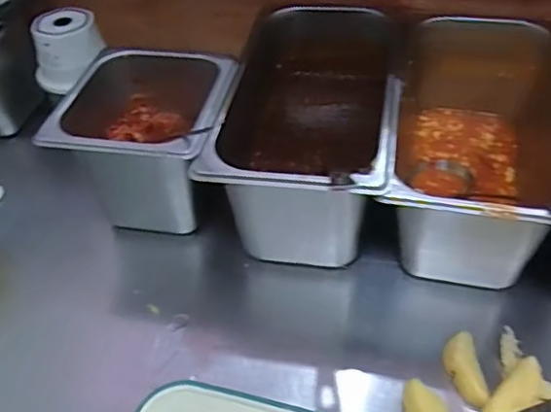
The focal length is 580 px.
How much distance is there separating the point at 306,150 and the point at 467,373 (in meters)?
0.292

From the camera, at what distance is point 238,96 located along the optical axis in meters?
0.586

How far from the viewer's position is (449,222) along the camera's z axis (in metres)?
0.530

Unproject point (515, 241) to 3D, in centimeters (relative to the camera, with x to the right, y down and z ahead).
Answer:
(21.6, 3.2, 51.9)

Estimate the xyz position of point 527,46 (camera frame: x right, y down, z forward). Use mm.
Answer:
(282, -180, 649)

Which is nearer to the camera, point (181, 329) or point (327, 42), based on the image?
point (181, 329)

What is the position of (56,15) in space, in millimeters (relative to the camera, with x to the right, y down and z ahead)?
(-270, -236, 714)

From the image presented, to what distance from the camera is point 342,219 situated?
1.805 ft

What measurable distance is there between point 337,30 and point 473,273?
1.155ft

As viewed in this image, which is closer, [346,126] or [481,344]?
[481,344]

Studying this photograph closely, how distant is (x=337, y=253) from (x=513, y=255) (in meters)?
0.165

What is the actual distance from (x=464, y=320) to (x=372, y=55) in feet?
1.123

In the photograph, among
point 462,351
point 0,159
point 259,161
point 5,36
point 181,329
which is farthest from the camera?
point 0,159

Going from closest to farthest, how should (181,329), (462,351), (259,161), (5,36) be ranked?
(462,351) < (181,329) < (259,161) < (5,36)

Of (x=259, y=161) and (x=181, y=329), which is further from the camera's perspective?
(x=259, y=161)

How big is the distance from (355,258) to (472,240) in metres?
0.120

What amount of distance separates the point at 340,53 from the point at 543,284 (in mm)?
367

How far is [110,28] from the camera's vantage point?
2.506 ft

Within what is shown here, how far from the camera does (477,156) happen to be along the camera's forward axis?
66.8cm

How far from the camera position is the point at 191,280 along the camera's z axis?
0.664 m

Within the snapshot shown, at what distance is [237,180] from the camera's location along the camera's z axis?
51.7cm

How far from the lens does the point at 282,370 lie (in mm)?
523

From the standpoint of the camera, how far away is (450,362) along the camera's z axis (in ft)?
1.661
